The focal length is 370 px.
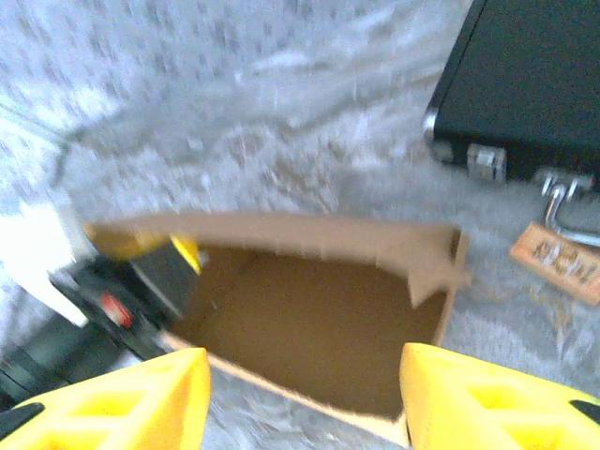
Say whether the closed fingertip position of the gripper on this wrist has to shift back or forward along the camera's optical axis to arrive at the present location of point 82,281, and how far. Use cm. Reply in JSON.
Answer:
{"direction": "forward", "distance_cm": 12.4}

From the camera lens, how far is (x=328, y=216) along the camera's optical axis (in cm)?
36.7

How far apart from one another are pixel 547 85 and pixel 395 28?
218mm

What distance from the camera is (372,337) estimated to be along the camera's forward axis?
0.29 m

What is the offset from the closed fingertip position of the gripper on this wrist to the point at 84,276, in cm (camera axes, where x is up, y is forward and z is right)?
(0.5, 12.6, -13.2)

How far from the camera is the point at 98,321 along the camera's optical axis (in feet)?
0.72

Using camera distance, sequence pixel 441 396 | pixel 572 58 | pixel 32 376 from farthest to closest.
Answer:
1. pixel 572 58
2. pixel 32 376
3. pixel 441 396

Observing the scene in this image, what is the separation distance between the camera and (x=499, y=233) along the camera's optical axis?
287 mm

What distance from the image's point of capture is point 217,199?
455mm

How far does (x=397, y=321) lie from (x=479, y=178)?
0.454 ft

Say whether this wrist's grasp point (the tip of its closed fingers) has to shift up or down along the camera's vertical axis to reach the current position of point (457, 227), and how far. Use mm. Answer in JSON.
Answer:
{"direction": "up", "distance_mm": 34}

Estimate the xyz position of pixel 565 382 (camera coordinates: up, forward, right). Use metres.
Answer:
(-0.103, 0.238, 0.173)

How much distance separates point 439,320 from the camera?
27.3cm

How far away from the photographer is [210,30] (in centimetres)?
49.6

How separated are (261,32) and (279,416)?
46.7cm

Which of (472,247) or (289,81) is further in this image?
(289,81)

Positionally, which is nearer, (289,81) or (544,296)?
(544,296)

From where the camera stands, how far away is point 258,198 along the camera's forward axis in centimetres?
42.2

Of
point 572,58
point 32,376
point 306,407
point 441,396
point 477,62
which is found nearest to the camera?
point 441,396

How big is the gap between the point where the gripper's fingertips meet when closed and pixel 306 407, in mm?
253

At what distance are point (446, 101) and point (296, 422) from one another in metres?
0.29

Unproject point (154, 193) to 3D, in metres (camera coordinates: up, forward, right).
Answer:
(0.045, 0.518, -0.209)

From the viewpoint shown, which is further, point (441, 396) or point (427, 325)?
point (427, 325)

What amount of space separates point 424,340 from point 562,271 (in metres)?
0.11

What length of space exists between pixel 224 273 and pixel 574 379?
0.27 metres

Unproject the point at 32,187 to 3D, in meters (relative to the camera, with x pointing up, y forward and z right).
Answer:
(0.069, 0.669, -0.497)

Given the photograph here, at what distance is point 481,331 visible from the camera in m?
0.27
